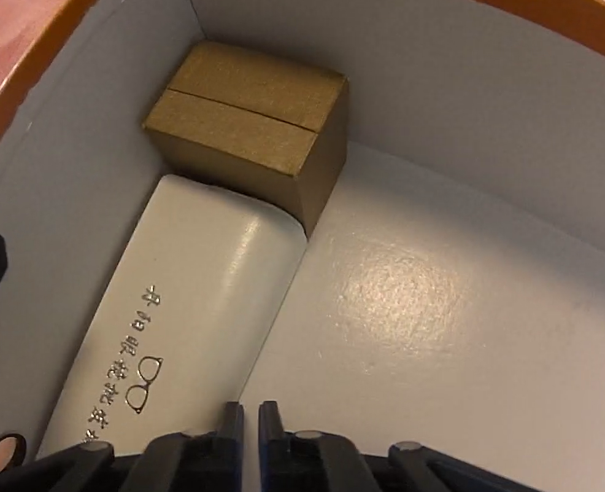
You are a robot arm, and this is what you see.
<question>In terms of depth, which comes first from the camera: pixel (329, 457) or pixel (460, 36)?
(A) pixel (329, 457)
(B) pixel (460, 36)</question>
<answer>(A)</answer>
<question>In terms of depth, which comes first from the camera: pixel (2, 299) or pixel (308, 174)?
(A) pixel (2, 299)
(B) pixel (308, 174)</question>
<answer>(A)</answer>
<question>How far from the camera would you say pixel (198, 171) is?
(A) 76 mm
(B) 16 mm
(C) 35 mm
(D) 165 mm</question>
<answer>(D)</answer>
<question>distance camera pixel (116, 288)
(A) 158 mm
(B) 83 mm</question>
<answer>(A)</answer>
